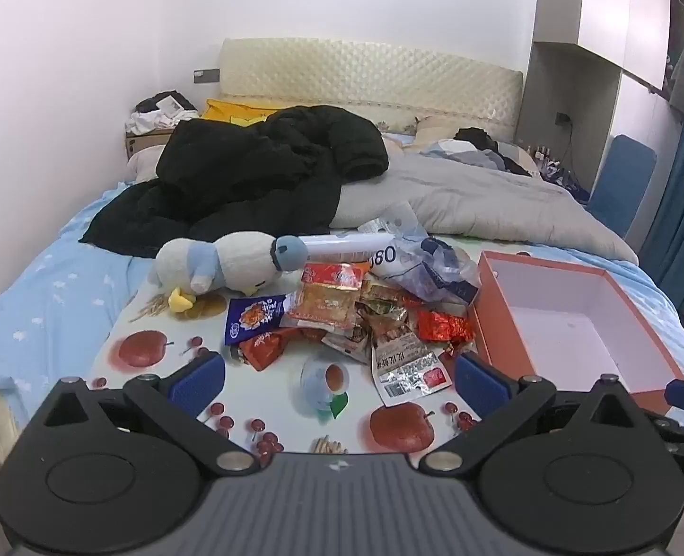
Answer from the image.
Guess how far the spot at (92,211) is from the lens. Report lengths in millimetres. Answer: 842 millimetres
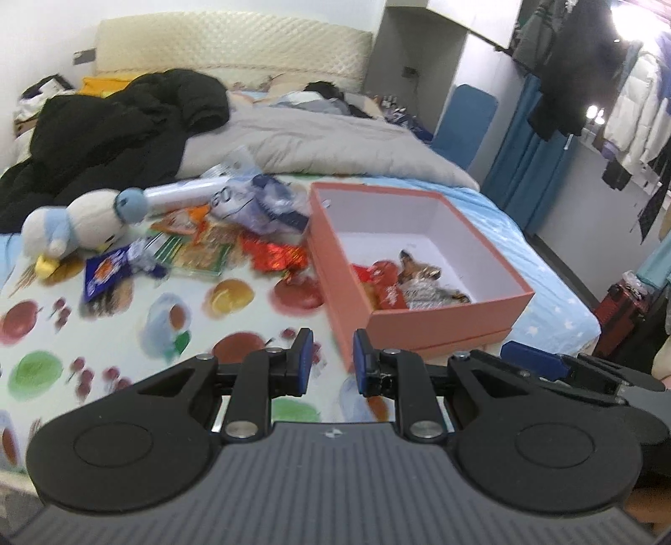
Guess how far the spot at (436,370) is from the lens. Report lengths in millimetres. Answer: 94 millimetres
